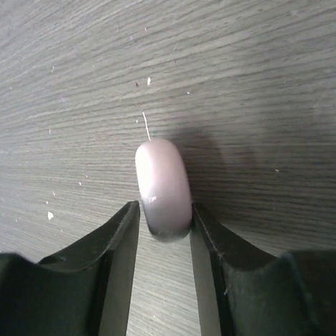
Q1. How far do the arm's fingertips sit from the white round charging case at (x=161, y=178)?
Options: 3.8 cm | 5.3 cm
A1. 3.8 cm

